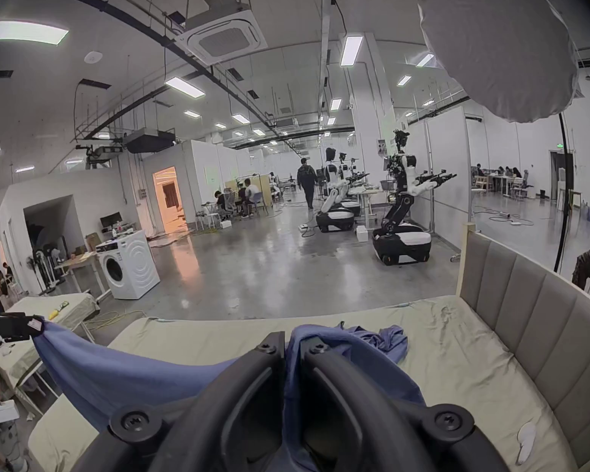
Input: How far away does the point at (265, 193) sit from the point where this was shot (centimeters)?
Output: 721.8 cm
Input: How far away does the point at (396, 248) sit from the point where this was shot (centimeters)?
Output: 225.6 cm
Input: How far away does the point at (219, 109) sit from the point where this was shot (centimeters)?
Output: 707.7 cm
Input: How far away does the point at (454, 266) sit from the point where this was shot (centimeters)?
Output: 203.8 cm
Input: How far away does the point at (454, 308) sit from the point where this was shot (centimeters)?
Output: 81.6 cm
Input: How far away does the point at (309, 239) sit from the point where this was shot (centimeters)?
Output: 385.3 cm
